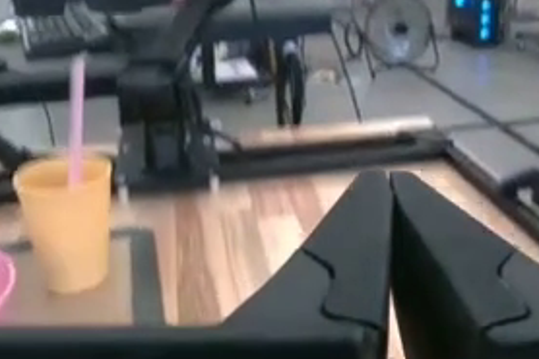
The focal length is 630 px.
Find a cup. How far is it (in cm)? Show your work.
Position in the image: (66, 222)
Endpoints: (63, 158), (63, 292)
Size in pixels = 292 − 158 = 134 px
Real size ≈ 11.7 cm
Distance from the camera = focal length × real size / size in pixels = 630 × 11.7 / 134 = 55.0 cm
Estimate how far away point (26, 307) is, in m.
0.530
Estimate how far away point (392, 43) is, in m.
4.660
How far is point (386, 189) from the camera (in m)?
0.096
